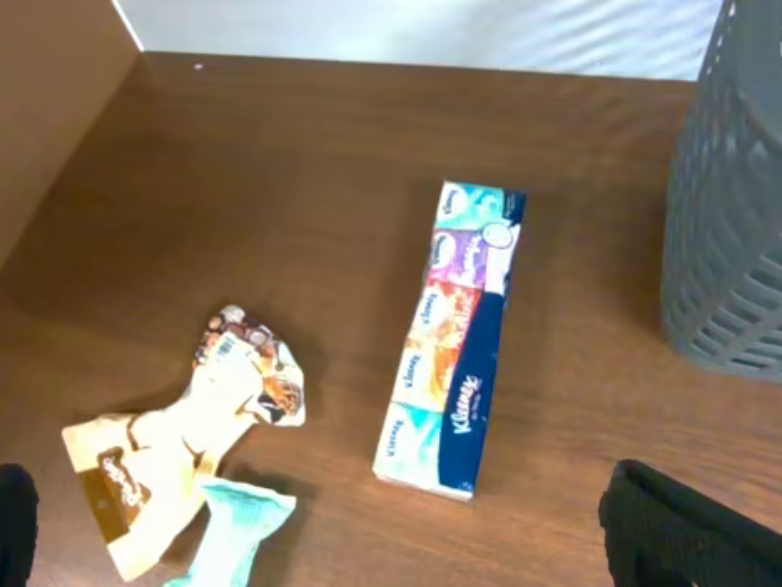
The true width of the long tissue pack @ (x=430, y=450) is 2.7 inches.
